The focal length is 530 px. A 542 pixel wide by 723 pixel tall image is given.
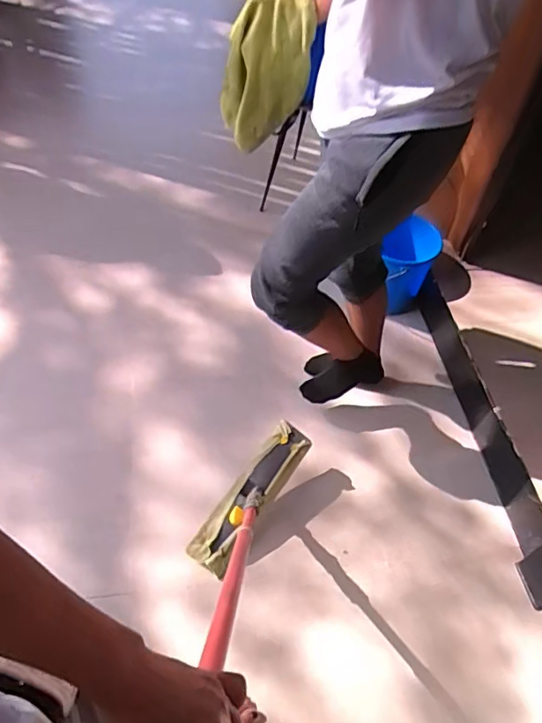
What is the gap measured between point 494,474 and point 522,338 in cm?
40.6

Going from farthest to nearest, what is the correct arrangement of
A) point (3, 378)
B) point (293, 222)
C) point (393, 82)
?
point (3, 378) > point (293, 222) > point (393, 82)

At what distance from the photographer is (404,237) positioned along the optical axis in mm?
1480

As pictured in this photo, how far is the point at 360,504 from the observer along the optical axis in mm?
1310

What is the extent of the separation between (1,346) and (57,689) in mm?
1352

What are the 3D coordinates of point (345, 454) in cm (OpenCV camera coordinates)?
(19.4, 24.6, 139.5)

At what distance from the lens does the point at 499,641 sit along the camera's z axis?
1.135 metres

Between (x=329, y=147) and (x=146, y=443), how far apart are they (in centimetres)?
84.5

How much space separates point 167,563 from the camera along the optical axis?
1.182m

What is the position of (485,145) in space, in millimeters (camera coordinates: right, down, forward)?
(595, -597, 1515)

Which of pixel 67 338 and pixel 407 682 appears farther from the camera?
pixel 67 338

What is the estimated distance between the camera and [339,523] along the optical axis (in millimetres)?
1280

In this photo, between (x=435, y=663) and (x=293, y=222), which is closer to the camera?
(x=293, y=222)

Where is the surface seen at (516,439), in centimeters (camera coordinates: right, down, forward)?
(60.0, 19.3, 131.0)

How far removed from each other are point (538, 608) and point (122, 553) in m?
0.942

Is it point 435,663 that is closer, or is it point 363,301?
point 435,663

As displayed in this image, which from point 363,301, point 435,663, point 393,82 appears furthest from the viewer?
point 363,301

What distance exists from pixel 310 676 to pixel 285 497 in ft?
1.312

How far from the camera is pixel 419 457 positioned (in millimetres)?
1502

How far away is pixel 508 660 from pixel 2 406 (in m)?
1.424

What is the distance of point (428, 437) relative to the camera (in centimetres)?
146.8

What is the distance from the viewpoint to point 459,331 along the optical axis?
4.964 feet

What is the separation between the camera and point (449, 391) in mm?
1592
